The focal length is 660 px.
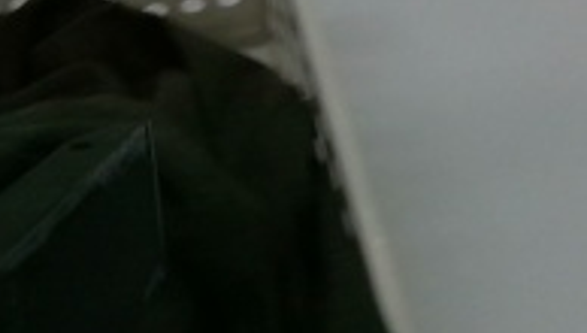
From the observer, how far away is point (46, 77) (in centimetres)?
23.5

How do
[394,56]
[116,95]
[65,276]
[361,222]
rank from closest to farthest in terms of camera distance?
[65,276]
[361,222]
[116,95]
[394,56]

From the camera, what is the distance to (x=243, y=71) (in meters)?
0.227

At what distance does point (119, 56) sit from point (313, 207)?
95 millimetres

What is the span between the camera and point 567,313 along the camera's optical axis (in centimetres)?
23.7

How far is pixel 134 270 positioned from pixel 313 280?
104 mm

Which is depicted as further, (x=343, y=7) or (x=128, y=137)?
(x=343, y=7)

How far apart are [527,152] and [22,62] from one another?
0.195 metres

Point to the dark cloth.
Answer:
(49, 134)

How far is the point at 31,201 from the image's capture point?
0.242ft

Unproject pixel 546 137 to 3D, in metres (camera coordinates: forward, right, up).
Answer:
(0.265, 0.106, 0.012)

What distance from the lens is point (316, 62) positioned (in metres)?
0.190

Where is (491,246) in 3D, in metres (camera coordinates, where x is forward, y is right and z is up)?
(0.248, 0.076, -0.031)

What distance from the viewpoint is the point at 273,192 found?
0.197m

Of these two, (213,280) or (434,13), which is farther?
(434,13)

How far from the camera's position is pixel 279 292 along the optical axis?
18.6 cm

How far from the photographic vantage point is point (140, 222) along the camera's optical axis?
89mm

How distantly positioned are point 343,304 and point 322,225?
0.96 inches
